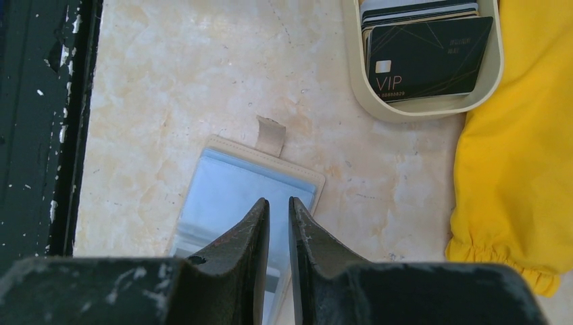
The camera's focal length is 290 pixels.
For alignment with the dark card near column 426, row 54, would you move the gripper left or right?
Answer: To bring the tool in line with the dark card near column 426, row 54, nudge it right.
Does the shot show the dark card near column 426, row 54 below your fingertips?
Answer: No.
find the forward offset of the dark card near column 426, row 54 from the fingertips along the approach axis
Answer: In the gripper's forward direction, the gap from the tips to the dark card near column 426, row 54 measures 114 mm.
